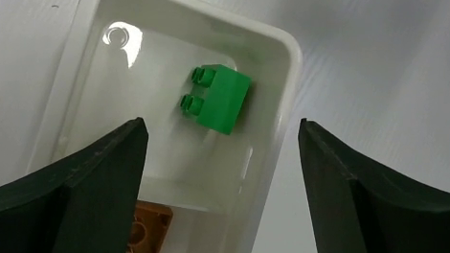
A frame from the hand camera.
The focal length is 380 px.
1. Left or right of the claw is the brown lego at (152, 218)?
Left
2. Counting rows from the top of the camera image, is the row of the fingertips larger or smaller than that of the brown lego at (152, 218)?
Smaller
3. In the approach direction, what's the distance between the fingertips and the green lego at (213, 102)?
Approximately 3.0 cm
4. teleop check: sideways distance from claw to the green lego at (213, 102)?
0.5 cm to the left
